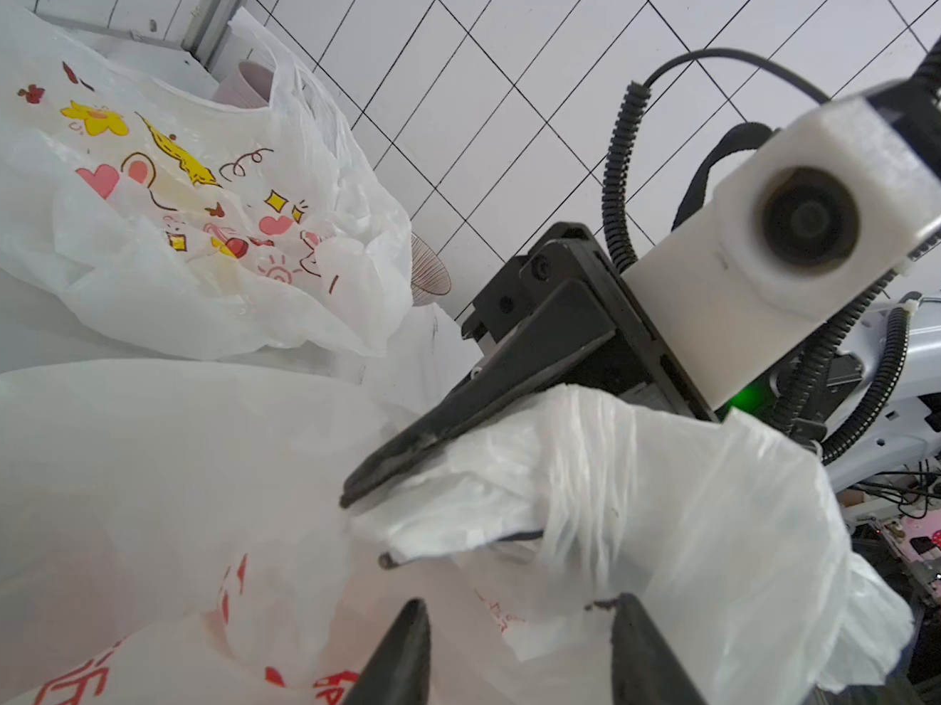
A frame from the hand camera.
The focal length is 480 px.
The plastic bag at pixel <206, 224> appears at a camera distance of 378 millimeters.
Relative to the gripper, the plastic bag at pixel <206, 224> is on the left.
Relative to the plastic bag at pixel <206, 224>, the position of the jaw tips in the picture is lower.
